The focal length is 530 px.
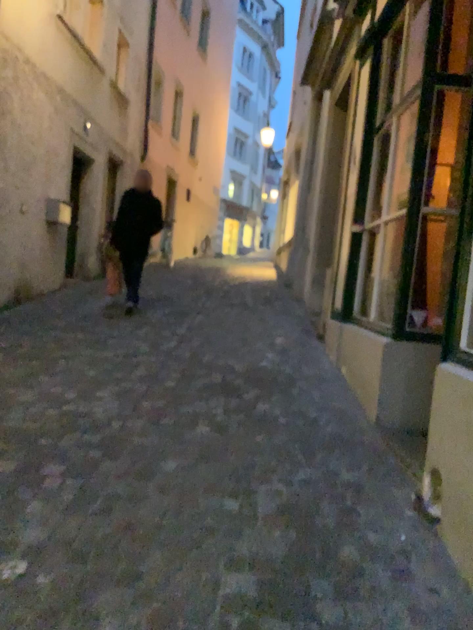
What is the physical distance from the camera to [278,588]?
1.76m

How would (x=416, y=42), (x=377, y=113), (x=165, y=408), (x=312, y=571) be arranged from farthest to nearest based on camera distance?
(x=377, y=113) → (x=416, y=42) → (x=165, y=408) → (x=312, y=571)

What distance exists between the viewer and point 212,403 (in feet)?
11.5

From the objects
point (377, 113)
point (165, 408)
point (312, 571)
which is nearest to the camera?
point (312, 571)

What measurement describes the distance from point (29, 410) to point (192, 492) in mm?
1313

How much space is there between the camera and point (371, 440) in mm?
3045

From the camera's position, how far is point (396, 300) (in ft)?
11.5

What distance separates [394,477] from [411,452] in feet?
0.87

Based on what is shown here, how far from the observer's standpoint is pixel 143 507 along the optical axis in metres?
2.22

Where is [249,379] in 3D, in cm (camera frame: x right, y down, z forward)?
(10, 54, 403)

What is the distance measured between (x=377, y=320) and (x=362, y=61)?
2302 mm

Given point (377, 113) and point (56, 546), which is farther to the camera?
point (377, 113)

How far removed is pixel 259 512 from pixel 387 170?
2982mm

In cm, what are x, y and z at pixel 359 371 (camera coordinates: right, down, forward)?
(88, 45, 375)

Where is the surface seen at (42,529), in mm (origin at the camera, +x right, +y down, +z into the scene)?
(-743, 848, 2033)

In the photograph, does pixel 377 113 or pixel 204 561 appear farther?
pixel 377 113

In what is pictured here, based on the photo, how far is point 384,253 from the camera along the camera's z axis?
4324 millimetres

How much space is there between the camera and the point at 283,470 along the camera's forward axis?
2.62 metres

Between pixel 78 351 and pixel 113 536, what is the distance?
263 cm

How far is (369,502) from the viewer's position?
92.1 inches

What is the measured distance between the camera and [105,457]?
2652mm

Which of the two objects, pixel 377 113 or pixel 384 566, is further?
pixel 377 113

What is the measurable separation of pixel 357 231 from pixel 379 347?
4.34 ft
